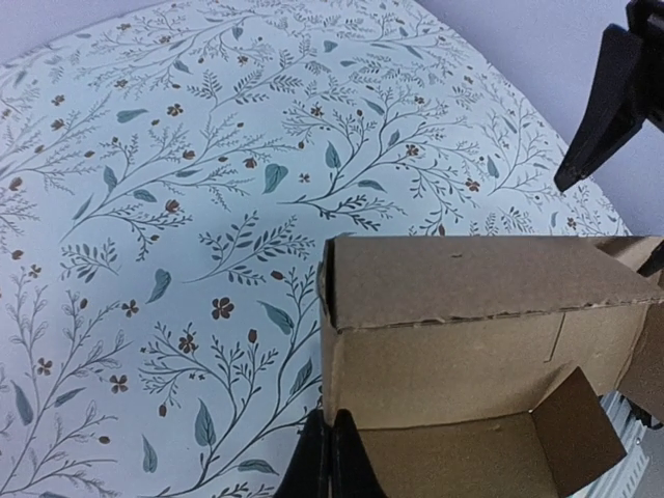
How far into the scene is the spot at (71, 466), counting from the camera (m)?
approx. 0.163 metres

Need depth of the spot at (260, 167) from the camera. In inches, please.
approx. 11.8 inches

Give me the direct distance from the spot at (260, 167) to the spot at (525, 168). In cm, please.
approx. 32.5 centimetres

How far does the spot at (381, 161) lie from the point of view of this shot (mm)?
approx. 335 millimetres

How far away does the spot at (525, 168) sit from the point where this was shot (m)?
approx. 0.397 metres

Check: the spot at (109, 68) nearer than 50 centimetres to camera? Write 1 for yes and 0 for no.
1

